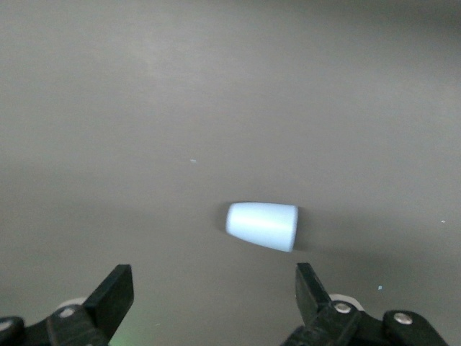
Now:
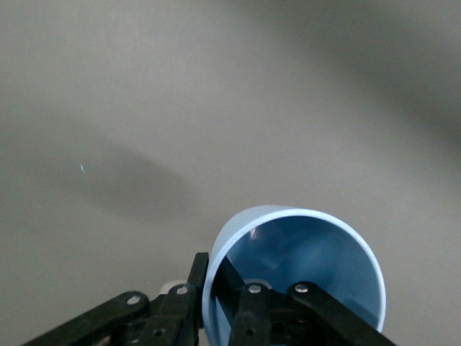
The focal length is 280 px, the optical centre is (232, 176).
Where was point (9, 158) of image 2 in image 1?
[143, 171]
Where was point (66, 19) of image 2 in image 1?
[149, 65]
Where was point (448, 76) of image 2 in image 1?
out of view
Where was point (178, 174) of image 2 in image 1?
[257, 141]
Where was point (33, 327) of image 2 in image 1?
[194, 282]
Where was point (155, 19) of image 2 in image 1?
[204, 39]
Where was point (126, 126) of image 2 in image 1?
[210, 121]
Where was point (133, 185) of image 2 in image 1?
[228, 161]
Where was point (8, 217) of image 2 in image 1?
[155, 211]
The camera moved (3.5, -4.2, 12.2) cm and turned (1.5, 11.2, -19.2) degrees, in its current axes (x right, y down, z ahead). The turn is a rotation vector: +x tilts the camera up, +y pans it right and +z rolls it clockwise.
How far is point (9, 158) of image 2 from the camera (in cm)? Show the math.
Match in image 1: (143, 171)
Lens distortion: small
With the camera's turn undone = (143, 171) rotated by (-1.5, -11.2, 19.2) degrees = (85, 137)
Parallax in x = 85 - 9 = 76 px
Pixels from centre = 85 - 232 = -147 px
Depth = (focal length · move right - pixels from centre · move ahead) / parallax = (280 · 3.5 - (-147) · 12.2) / 76 = (980 - (-1793.4)) / 76 = 2773.4 / 76 = 36.5 cm
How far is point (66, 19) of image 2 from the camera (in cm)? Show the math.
Match in image 1: (149, 65)
Lens distortion: small
With the camera's turn undone = (149, 65) rotated by (-1.5, -11.2, 19.2) degrees = (131, 35)
Parallax in x = 131 - 66 = 65 px
Pixels from centre = 131 - 232 = -101 px
Depth = (focal length · move right - pixels from centre · move ahead) / parallax = (280 · 3.5 - (-101) · 12.2) / 65 = (980 - (-1232.2)) / 65 = 2212.2 / 65 = 34.0 cm
